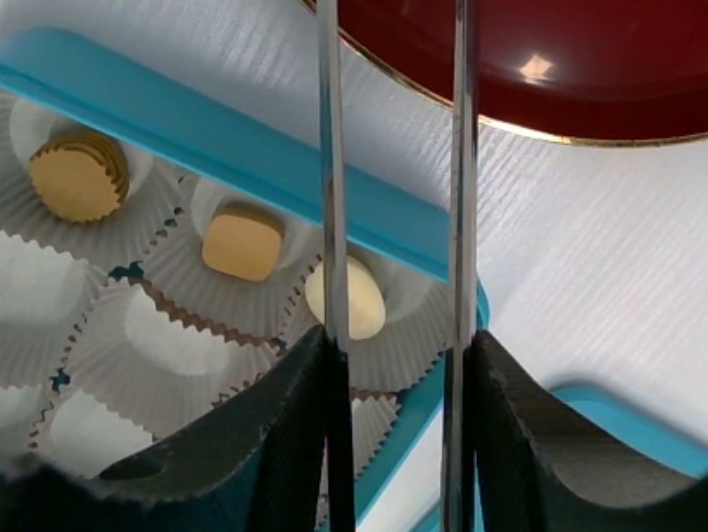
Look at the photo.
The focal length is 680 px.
Q1. I'd like the distance from the camera to the spot at (665, 111). I need it in centimetres. A rough figure will do. Say it as you would aloud.
A1. twenty-three centimetres

Q2. What's the camera depth reading for the spot at (166, 379)? I need it in centimetres. A rough figure will do. Say it as you would aloud.
A2. twenty-nine centimetres

Q3. Tell me the distance from the viewpoint to the spot at (436, 289). I need it in centimetres. A rough figure will do. Say it as you would aloud.
A3. twenty-seven centimetres

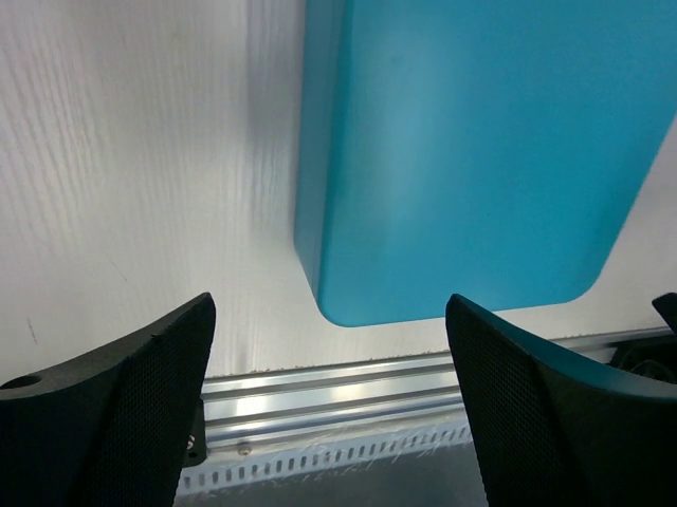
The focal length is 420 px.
Q4. I'd like the distance from the camera to the spot at (418, 62). I need it in centimetres. A rough figure will do. Say it as you would aloud.
A4. sixteen centimetres

Q5. What's the camera depth reading for the spot at (399, 443)? I need it in centimetres. A rough figure will do. Say it as you would aloud.
A5. forty centimetres

Q6. Tell me the distance from the viewpoint to the spot at (348, 405). I need it in centimetres. A rough figure will do. Say it as you would aloud.
A6. thirty-five centimetres

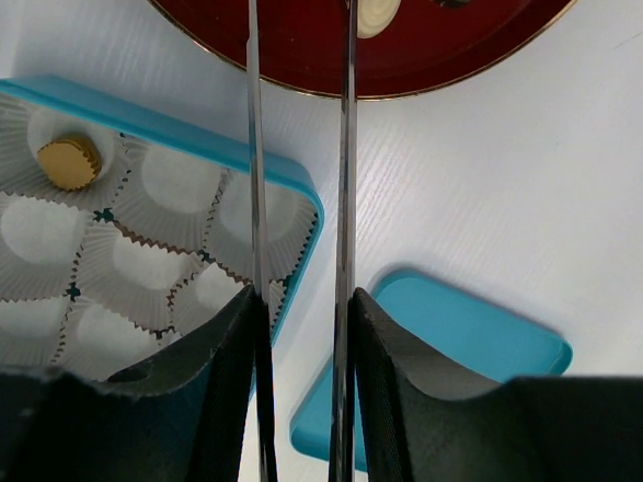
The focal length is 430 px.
Q7. I'd like the distance from the camera to the spot at (56, 1). I need it in centimetres. A rough figure will do. Say it as you would aloud.
A7. twenty-two centimetres

Q8. What's the camera depth reading for the spot at (244, 23)? I need it in centimetres. A rough figure will do. Say it as you would aloud.
A8. twenty-three centimetres

Q9. Tell me the distance from the viewpoint to the spot at (274, 378). I need it in centimetres. A rough figure will do. Say it as you would aloud.
A9. thirty-four centimetres

